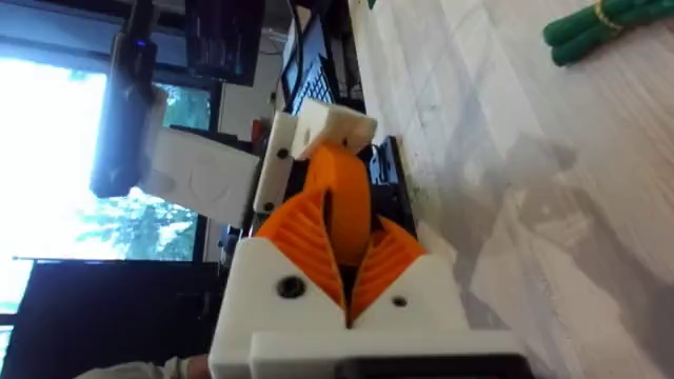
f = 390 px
From the lens, the spot at pixel (254, 59) is about 2.33 m away.
The camera sees the spot at pixel (449, 153) at a depth of 0.40 m.
In camera coordinates, the spot at pixel (172, 341) has a depth of 1.49 m.
